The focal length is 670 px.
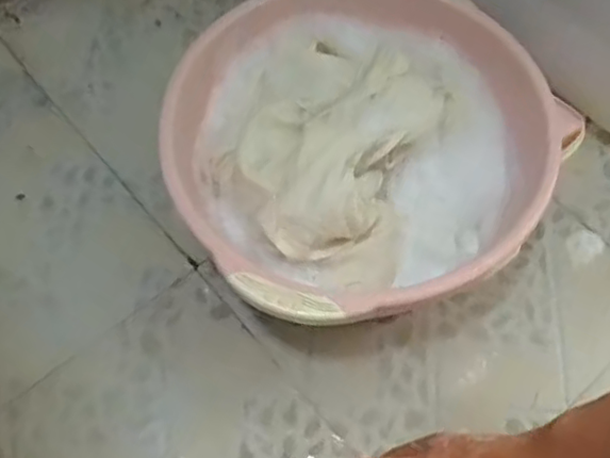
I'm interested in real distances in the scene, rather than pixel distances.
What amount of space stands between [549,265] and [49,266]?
44.5cm

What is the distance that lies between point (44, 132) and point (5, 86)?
0.246 feet

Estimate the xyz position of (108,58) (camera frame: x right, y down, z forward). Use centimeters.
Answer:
(-21.1, -18.3, 73.0)

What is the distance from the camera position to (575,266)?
601mm

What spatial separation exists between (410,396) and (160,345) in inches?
8.42

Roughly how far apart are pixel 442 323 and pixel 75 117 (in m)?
0.420

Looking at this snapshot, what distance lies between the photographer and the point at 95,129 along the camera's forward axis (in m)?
0.687

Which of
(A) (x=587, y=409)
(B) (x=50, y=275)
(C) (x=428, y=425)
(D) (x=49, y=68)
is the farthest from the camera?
(D) (x=49, y=68)

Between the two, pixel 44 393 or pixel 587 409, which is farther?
pixel 44 393

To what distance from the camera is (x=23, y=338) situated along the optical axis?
1.865 feet

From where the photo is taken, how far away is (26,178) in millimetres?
662

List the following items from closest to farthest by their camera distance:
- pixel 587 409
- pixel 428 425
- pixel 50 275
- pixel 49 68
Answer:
1. pixel 587 409
2. pixel 428 425
3. pixel 50 275
4. pixel 49 68

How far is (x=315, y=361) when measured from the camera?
56.5cm

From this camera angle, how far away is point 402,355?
1.848 feet

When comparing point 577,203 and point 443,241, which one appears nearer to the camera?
point 443,241

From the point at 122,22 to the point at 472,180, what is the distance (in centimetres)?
43.5

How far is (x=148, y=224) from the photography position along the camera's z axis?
2.069 ft

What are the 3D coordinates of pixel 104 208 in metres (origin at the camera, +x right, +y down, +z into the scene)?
(-0.189, -0.020, 0.643)

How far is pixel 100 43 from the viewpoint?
74.0 cm

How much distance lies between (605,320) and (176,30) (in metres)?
0.536

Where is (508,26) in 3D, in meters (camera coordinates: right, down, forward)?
(0.213, -0.212, 0.690)

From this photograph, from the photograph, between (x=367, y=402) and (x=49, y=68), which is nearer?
(x=367, y=402)

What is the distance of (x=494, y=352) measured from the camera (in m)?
0.561
